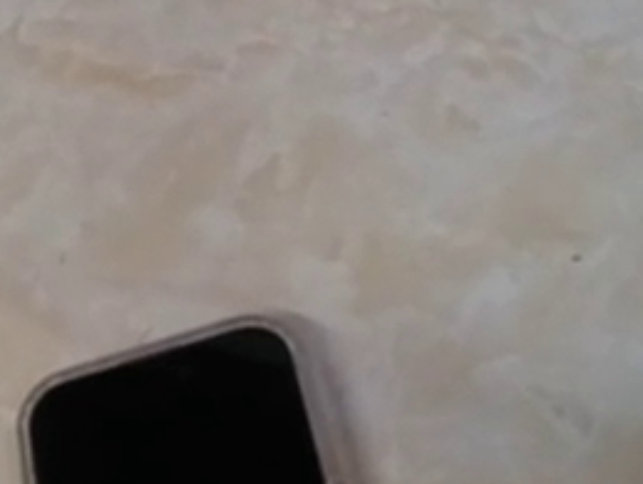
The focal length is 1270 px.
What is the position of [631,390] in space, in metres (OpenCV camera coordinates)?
(0.074, 0.036, 0.304)

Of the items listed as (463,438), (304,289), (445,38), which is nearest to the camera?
(463,438)

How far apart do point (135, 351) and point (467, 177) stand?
0.10 metres

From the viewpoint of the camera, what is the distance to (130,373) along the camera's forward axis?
1.045 feet

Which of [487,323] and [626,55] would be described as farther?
[626,55]

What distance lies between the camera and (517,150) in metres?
0.34

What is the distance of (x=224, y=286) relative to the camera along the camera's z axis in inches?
13.32

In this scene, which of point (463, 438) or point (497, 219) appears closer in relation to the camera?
point (463, 438)

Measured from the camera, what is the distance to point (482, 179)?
34.2 cm

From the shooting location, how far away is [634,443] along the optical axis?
29.8cm

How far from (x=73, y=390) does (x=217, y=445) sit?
1.65 inches

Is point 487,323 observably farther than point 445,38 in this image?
No

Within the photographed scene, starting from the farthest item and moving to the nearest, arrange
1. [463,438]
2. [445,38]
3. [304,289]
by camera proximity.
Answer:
[445,38] → [304,289] → [463,438]

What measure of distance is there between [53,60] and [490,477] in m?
0.19

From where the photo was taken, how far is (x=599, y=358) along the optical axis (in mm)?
310

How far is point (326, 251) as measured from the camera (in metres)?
0.34

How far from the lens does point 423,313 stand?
32.5 cm

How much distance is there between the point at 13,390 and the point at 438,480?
0.12 metres

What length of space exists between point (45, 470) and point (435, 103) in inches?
5.78

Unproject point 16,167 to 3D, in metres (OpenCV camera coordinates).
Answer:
(-0.091, -0.022, 0.372)

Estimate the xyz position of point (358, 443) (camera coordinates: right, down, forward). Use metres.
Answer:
(0.009, 0.049, 0.309)

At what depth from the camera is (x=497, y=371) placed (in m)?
0.31
